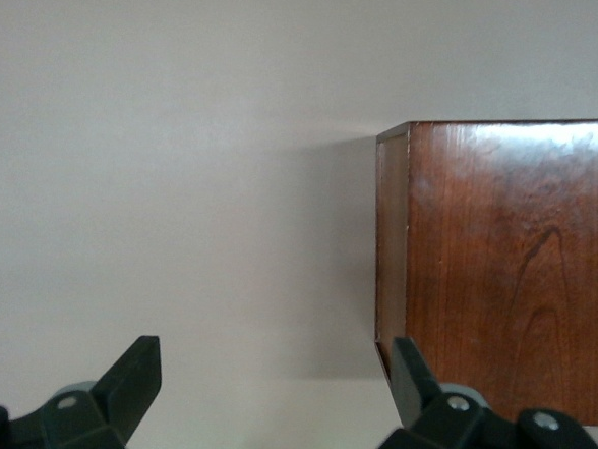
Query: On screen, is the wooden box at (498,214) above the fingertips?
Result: Yes
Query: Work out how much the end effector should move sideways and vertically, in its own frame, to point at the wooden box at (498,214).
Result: Right 22.3 cm / up 3.4 cm
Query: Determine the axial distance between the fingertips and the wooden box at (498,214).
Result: Around 26.0 cm
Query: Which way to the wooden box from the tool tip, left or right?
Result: Right
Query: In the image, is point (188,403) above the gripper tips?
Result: No
